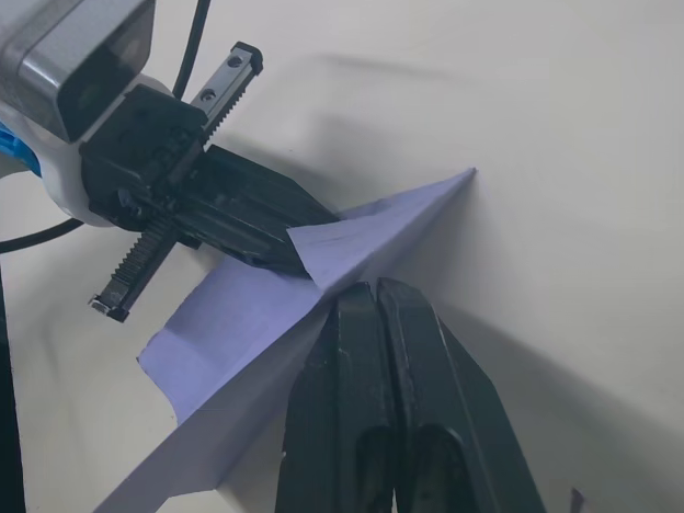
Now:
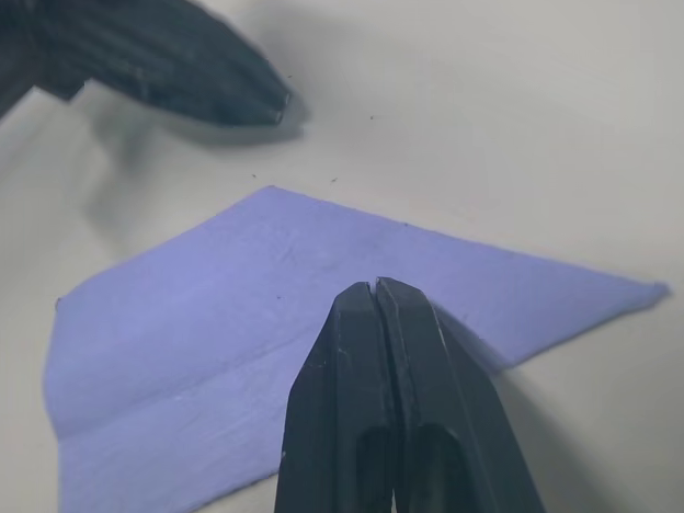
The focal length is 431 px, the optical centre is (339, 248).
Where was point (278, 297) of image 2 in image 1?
hidden
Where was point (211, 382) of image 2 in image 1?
hidden
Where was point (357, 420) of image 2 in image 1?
on the gripper
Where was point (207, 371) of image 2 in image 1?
hidden
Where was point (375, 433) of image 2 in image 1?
on the gripper
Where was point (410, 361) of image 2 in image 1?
on the gripper
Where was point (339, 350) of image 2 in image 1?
on the gripper
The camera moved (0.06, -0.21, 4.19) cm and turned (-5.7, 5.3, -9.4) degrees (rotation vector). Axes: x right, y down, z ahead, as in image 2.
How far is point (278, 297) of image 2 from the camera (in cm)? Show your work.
In image 1: hidden, so can't triangulate
Depth ≈ 11.0 cm
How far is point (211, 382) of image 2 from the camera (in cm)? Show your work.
In image 1: hidden, so can't triangulate
Depth ≈ 10.6 cm
